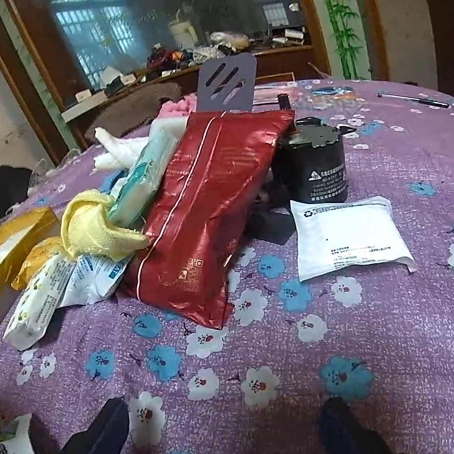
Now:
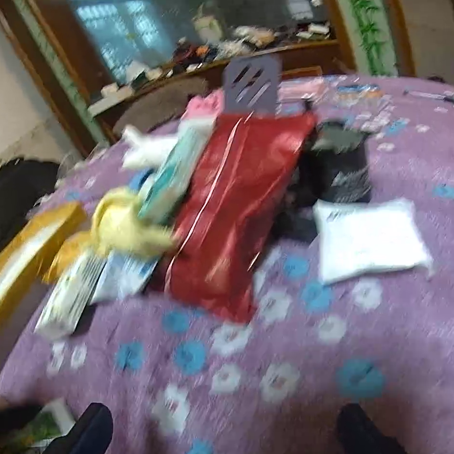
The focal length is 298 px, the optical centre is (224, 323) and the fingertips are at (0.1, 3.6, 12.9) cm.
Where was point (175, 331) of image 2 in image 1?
[147, 336]
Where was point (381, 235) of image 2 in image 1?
[359, 231]
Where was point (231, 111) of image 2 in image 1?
[205, 109]
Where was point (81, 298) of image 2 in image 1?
[49, 304]
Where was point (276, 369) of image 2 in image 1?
[256, 372]
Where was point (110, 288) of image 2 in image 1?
[79, 293]
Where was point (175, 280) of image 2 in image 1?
[145, 283]
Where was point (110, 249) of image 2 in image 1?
[79, 253]
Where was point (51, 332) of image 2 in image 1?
[19, 341]
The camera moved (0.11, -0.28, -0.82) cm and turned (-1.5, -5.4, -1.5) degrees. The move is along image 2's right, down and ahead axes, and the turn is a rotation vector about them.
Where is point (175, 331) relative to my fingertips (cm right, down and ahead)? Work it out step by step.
Match in image 1: (147, 336)
Lens distortion: small
With the camera's turn undone = (147, 336) rotated by (1.5, 5.4, 1.5) degrees = (176, 326)
Shift in y = 326 − 331 = -5 px, too small to triangulate
Depth by eye ≈ 18.0 cm
Right of the camera = (x − centre x) × depth / focal length = (175 − 224) × 18.0 / 298 = -3.0 cm
Down from the camera = (y − centre y) × depth / focal length = (331 − 323) × 18.0 / 298 = 0.5 cm
From the fingertips = (right, down, depth) − fingertips = (-3.0, 0.5, 18.0) − (0.1, 3.6, 12.9) = (-3.1, -3.1, 5.1) cm
Between the fingers? no
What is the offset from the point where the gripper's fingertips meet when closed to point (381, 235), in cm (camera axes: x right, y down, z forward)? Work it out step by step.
Match in image 1: (359, 231)
Lens distortion: too large to triangulate
Depth by eye ≈ 16.0 cm
Right of the camera ≈ 9.7 cm
Down from the camera ≈ -5.5 cm
From the fingertips = (right, down, depth) − fingertips = (9.7, -5.5, 16.0) − (0.1, 3.6, 12.9) = (9.6, -9.1, 3.1) cm
Between the fingers? no
